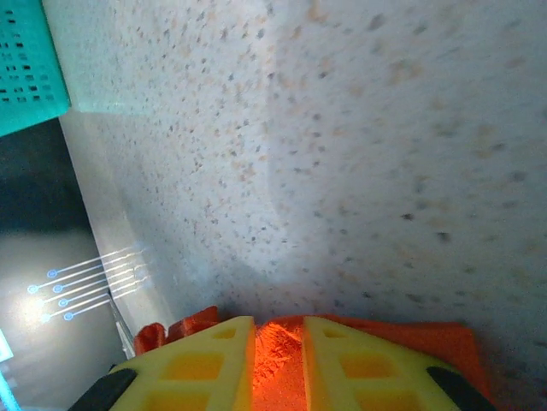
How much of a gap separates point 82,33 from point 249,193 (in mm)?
235

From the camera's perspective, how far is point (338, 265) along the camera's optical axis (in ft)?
0.32

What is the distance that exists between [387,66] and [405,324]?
0.06 meters

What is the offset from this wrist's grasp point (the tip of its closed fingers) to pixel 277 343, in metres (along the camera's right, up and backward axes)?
(-0.001, -0.010, -0.018)

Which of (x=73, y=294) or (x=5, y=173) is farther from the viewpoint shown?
(x=73, y=294)

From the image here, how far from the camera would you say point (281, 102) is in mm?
96

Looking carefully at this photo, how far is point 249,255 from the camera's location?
0.14 metres

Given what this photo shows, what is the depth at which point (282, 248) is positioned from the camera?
0.385 feet

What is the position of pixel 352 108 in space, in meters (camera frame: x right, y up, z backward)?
(0.018, 0.023, -0.077)

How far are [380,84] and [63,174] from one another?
0.71 meters

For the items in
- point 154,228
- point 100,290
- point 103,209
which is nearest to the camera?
point 154,228

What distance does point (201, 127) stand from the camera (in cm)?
14.1

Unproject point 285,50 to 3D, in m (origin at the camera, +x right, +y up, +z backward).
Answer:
(0.003, 0.042, -0.088)

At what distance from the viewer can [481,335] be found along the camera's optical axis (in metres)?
0.07

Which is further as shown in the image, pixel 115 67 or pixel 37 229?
pixel 37 229

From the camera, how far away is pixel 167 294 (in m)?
0.28

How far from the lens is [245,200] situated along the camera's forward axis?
128 millimetres

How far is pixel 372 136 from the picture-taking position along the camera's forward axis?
2.93 inches

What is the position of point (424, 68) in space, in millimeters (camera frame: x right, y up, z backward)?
(27, 26, -61)

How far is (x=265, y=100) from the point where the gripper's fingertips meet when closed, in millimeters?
68

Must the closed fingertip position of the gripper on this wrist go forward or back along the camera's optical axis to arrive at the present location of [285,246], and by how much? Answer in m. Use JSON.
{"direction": "forward", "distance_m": 0.022}

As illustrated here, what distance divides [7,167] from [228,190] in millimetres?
637

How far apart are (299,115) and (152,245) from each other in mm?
217

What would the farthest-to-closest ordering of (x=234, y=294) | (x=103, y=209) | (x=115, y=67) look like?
(x=103, y=209), (x=115, y=67), (x=234, y=294)

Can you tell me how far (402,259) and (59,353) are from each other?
0.87 meters

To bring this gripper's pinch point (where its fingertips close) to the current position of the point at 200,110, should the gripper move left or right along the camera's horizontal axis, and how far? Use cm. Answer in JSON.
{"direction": "left", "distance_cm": 3.2}
